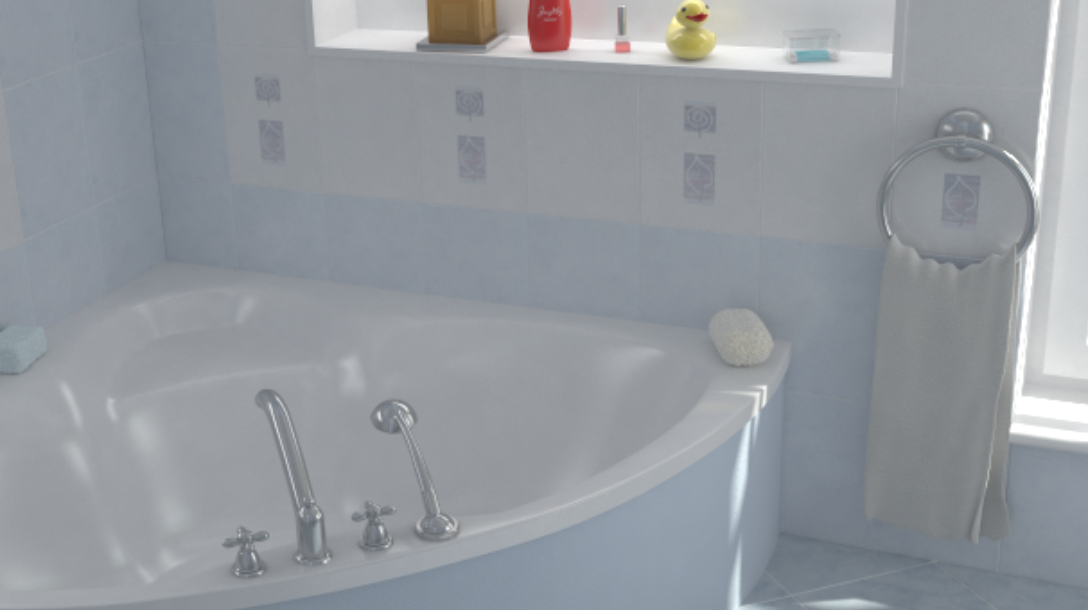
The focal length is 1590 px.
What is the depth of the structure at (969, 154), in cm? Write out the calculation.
Edges: (877, 204), (1039, 204)
Actual size ≈ 30.4 cm
Size in pixels = 1039 - 877 = 162 px
Distance = focal length × actual size / size in pixels = 1590 × 30.4 / 162 = 298.4 cm
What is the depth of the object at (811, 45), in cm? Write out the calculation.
Edges: (784, 45), (839, 43)
Actual size ≈ 11.0 cm
Size in pixels = √((839 - 784)² + (45 - 43)²) = 55 px
Distance = focal length × actual size / size in pixels = 1590 × 11.0 / 55 = 318.0 cm
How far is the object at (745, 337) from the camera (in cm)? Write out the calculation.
Edges: (710, 337), (772, 337)
Actual size ≈ 12.4 cm
Size in pixels = 772 - 710 = 62 px
Distance = focal length × actual size / size in pixels = 1590 × 12.4 / 62 = 318.0 cm
